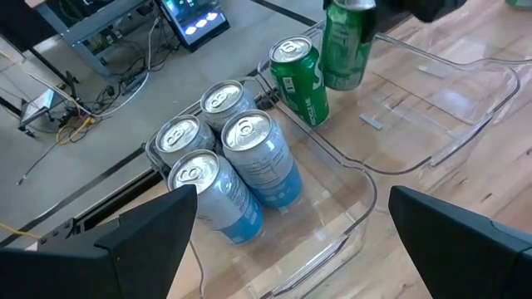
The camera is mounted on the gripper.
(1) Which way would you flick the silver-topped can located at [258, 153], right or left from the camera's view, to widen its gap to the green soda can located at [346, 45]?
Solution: left
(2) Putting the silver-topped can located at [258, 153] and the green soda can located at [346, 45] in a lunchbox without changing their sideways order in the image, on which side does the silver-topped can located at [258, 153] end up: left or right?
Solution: left
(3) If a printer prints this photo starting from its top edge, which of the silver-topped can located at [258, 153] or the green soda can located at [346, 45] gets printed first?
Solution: the green soda can
